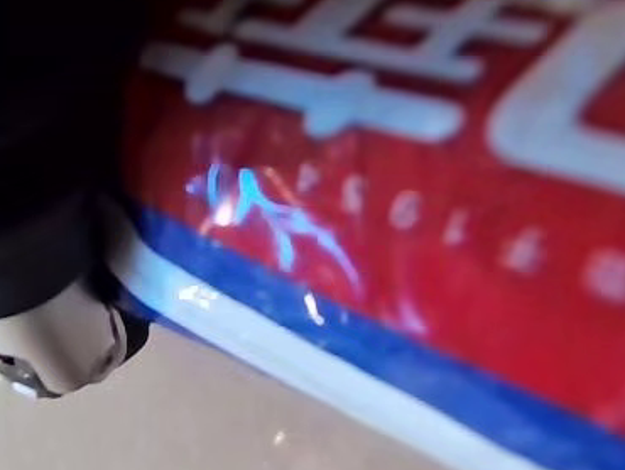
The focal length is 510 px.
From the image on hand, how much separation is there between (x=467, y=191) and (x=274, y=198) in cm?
1.9

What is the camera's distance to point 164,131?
0.060m

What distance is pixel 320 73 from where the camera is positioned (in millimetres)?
57

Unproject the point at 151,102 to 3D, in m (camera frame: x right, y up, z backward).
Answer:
(-0.019, 0.016, -0.060)

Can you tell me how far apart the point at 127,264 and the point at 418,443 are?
4.2cm

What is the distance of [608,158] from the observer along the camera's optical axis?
0.165 feet

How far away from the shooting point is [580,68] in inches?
2.09

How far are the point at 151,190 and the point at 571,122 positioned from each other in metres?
0.044

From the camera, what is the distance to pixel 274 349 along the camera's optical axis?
0.198 feet

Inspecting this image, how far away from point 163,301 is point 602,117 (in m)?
0.051

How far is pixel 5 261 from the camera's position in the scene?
0.191 ft

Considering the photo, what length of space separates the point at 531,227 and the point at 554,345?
1.0 centimetres

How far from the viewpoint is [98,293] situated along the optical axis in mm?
74

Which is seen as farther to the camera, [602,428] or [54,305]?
[54,305]

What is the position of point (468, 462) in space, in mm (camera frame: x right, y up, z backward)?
(15, -22, -52)

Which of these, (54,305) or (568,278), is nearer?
(568,278)

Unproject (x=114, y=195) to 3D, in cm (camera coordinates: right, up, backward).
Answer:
(-2.6, 0.5, -6.4)

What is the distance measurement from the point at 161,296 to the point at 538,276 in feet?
0.143

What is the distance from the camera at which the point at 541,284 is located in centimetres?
4.8

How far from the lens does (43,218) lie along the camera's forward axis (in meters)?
0.058
